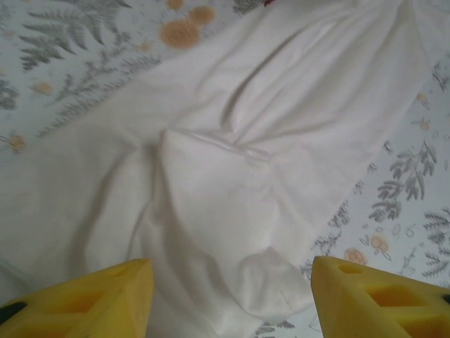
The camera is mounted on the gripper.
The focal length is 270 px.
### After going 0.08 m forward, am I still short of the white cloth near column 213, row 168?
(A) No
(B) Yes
B

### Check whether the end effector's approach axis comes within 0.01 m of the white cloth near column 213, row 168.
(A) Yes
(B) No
B

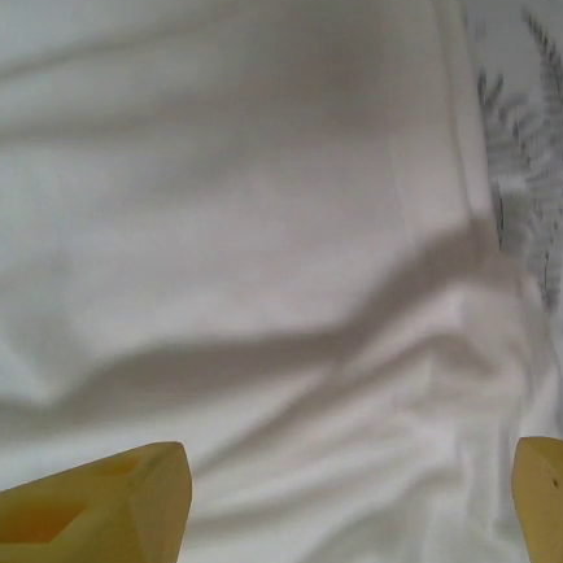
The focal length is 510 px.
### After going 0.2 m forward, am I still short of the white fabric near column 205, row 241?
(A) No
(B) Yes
A

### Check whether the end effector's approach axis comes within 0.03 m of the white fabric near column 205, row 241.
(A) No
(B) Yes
A

